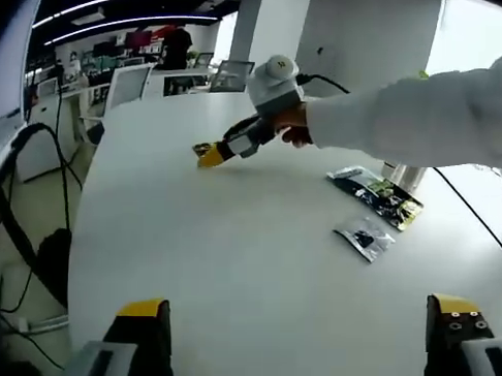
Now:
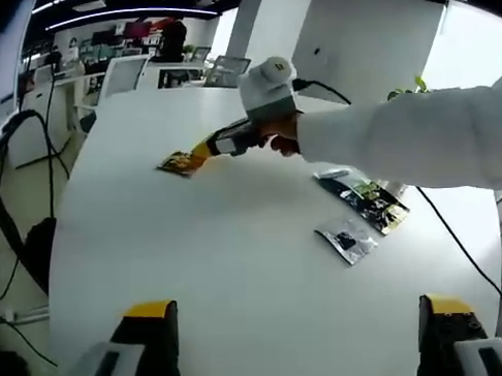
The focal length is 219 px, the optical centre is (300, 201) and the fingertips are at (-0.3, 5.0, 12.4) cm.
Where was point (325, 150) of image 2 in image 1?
[334, 134]
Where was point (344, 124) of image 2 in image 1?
[350, 108]
